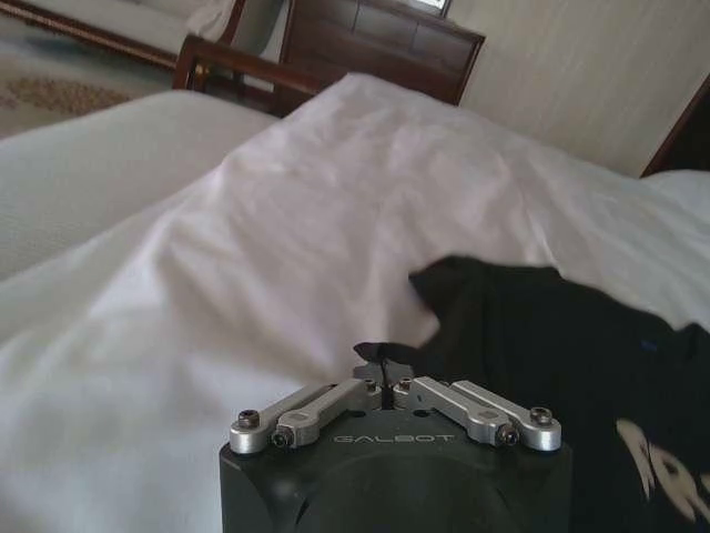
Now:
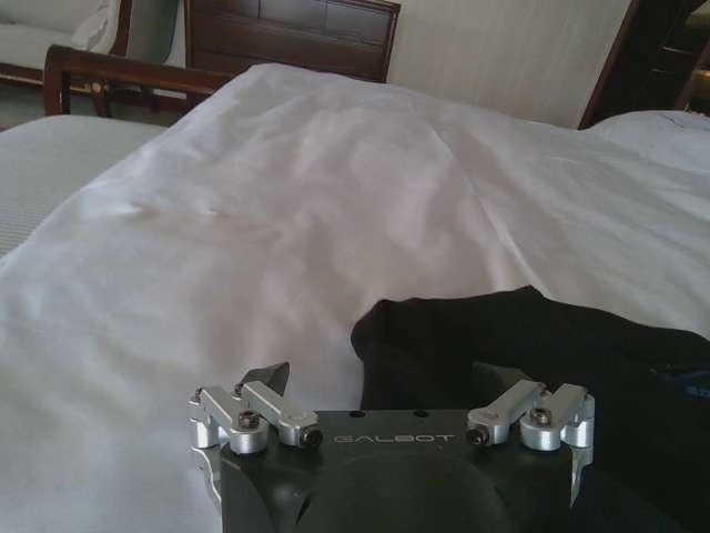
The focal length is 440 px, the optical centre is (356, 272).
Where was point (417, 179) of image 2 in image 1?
[481, 187]
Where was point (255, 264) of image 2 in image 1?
[371, 216]
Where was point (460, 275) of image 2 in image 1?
[503, 253]
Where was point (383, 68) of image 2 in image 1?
[458, 91]
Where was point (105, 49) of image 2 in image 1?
[215, 37]
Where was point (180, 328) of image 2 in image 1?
[332, 238]
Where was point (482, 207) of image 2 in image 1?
[527, 216]
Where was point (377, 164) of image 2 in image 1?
[451, 172]
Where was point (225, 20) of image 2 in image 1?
[322, 27]
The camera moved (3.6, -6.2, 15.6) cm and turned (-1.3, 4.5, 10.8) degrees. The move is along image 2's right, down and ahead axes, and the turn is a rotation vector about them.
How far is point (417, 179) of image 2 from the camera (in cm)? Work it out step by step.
Match in image 1: (481, 187)
Lens distortion: small
Corrected for the turn = (481, 187) rotated by (1.3, -4.5, -10.8) degrees = (426, 160)
Parallax in y = 160 - 179 = -19 px
Pixels from centre = 160 - 272 = -112 px
Depth = (focal length * move down - pixels from centre * move ahead) / parallax = (440 * (-6.2) - (-112) * 15.6) / (-19) = (-2728 - (-1747.2)) / (-19) = -980.8 / (-19) = 51.6 cm
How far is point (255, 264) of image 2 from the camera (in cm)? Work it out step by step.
Match in image 1: (371, 216)
Lens distortion: small
Corrected for the turn = (371, 216) rotated by (1.3, -4.5, -10.8) degrees = (325, 207)
Parallax in x = 325 - 255 = 70 px
Pixels from centre = 325 - 356 = -31 px
Depth = (focal length * move right - pixels from centre * move ahead) / parallax = (440 * 3.6 - (-31) * 15.6) / 70 = (1584 - (-483.6)) / 70 = 2067.6 / 70 = 29.5 cm
